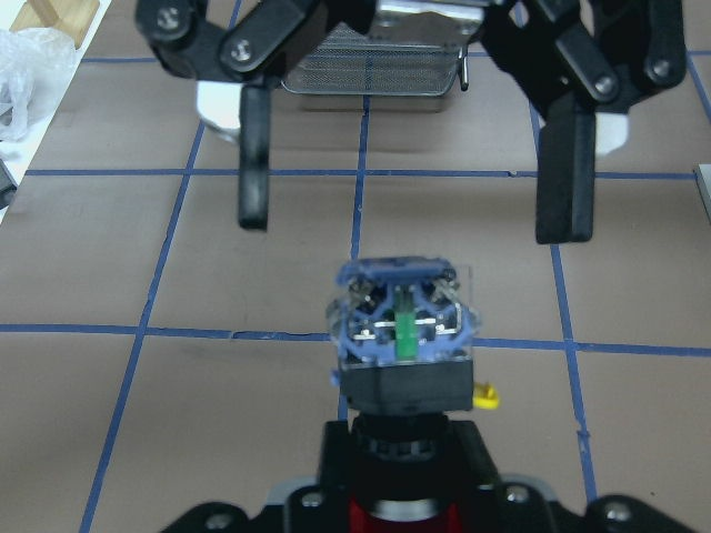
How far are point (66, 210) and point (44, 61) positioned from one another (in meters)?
0.294

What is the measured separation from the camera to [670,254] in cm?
60.5

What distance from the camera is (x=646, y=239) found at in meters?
0.617

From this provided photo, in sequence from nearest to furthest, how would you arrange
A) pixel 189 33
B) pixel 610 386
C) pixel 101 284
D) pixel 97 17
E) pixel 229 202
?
1. pixel 189 33
2. pixel 610 386
3. pixel 101 284
4. pixel 229 202
5. pixel 97 17

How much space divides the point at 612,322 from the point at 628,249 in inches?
4.06

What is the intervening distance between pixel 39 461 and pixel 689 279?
28.82 inches

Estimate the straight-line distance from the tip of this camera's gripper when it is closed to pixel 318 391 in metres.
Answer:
0.397

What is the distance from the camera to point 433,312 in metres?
0.142

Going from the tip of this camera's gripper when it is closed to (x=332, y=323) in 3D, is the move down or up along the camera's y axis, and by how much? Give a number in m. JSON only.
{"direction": "up", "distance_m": 0.042}

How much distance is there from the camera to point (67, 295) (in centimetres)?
62.3

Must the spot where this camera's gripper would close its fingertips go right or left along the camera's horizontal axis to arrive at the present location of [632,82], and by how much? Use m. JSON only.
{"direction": "right", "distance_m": 0.067}

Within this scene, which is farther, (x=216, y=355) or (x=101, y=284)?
(x=101, y=284)

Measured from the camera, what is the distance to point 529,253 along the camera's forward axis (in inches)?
24.27

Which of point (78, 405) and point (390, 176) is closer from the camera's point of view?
point (78, 405)

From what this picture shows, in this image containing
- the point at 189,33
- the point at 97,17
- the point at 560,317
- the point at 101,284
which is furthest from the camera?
the point at 97,17

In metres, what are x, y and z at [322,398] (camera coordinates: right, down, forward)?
(-0.038, 0.136, 0.542)

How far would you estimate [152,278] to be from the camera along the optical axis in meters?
0.629

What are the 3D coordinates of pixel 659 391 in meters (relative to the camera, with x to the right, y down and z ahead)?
(0.308, 0.126, 0.526)

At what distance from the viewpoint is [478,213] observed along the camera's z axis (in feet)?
2.131

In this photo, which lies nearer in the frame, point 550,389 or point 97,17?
point 550,389

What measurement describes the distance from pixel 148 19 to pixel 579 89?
11.5 centimetres

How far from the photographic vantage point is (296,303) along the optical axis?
60.0 cm

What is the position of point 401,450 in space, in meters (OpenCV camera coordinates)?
(0.011, 0.049, 0.138)

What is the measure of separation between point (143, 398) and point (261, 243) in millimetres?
222

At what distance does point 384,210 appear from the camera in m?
0.660

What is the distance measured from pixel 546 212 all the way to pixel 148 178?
662mm

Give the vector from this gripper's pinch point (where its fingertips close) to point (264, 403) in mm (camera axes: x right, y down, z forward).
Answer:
(-111, 85, 383)
